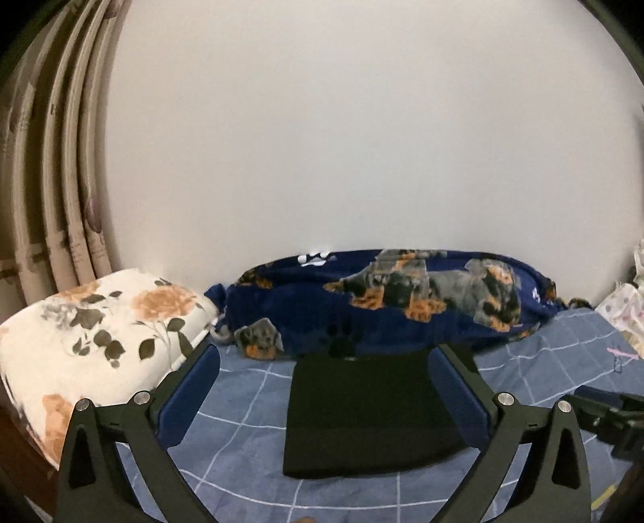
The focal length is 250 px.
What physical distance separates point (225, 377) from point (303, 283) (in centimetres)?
24.7

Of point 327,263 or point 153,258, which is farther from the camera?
point 153,258

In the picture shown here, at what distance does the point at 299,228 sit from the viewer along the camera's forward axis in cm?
57.0

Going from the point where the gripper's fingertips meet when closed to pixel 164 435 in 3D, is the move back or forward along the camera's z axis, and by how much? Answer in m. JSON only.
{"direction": "back", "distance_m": 0.074}

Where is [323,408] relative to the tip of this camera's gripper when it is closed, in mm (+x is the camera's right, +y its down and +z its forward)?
(0, 163, 193)

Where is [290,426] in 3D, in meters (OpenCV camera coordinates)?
(-0.045, 0.210, 0.292)

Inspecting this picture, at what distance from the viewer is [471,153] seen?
453 millimetres

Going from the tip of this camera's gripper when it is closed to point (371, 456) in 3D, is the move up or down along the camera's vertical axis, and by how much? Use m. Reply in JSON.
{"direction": "down", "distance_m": 0.191}

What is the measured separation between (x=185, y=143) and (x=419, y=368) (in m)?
0.750

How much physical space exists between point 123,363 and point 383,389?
0.474 meters

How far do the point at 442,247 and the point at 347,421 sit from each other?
434 millimetres

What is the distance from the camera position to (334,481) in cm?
22.3

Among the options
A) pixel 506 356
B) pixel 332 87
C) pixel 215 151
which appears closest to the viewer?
pixel 506 356

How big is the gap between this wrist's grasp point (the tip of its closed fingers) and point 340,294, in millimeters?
340

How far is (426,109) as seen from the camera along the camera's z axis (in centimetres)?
43.7

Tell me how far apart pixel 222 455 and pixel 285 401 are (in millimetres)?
140

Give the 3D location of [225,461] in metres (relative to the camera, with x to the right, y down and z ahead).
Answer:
(-0.133, 0.257, 0.246)

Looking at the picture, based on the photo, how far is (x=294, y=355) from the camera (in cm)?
45.4

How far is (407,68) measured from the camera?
40.6cm

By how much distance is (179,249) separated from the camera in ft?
2.057

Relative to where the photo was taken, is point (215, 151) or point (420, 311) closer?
point (420, 311)

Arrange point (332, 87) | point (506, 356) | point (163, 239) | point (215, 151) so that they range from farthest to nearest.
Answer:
point (163, 239)
point (215, 151)
point (332, 87)
point (506, 356)

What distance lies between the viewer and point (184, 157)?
53.6cm

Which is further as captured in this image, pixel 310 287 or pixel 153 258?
pixel 153 258

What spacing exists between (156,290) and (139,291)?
1.96 inches

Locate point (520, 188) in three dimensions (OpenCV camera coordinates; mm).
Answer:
(500, -215, 454)

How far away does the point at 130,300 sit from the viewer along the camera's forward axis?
47.7 centimetres
